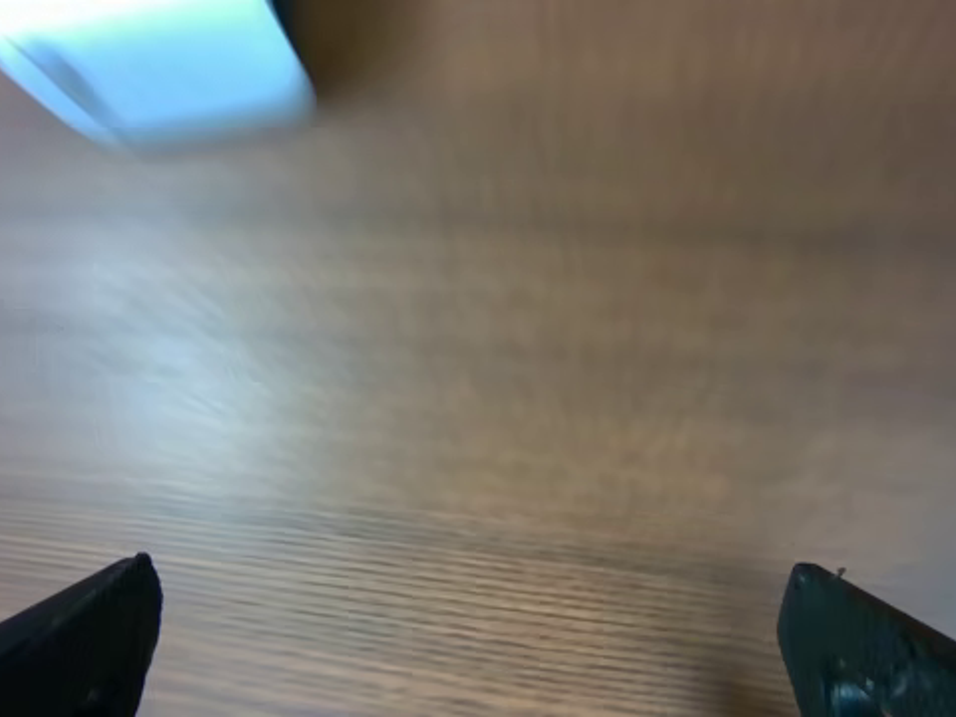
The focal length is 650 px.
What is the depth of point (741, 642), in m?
0.190
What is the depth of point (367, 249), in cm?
22.5
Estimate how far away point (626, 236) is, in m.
0.211
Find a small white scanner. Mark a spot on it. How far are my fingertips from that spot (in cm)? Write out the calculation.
Where the fingertips would meet: at (468, 594), depth ≈ 9.5 cm
Small white scanner: at (154, 70), depth ≈ 20.1 cm
Ahead = object depth - fingertip depth = 20.1 - 9.5 = 10.6 cm
Right of the fingertips ≈ -9.9 cm
Down from the fingertips ≈ -12.5 cm
Distance = sqrt(ahead^2 + right^2 + down^2) = sqrt(10.6^2 + (-9.9)^2 + (-12.5)^2) = 19.1 cm
